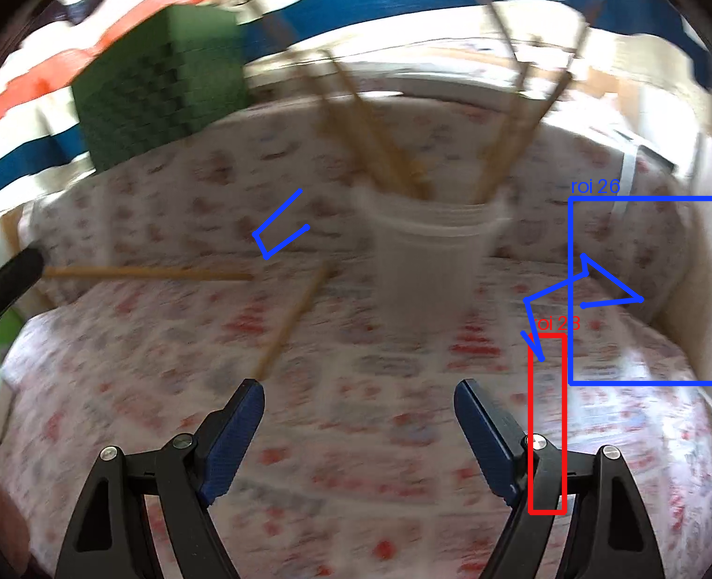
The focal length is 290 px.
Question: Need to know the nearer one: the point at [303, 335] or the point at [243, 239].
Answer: the point at [303, 335]

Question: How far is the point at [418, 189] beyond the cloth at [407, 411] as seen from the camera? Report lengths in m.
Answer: 0.035 m

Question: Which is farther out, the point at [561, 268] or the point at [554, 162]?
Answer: the point at [561, 268]

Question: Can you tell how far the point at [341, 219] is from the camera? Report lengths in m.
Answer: 0.265 m

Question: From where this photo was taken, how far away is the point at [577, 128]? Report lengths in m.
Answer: 0.172 m

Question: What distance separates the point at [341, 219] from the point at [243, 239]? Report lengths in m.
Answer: 0.110 m

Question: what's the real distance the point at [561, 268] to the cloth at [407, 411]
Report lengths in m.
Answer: 0.232 m

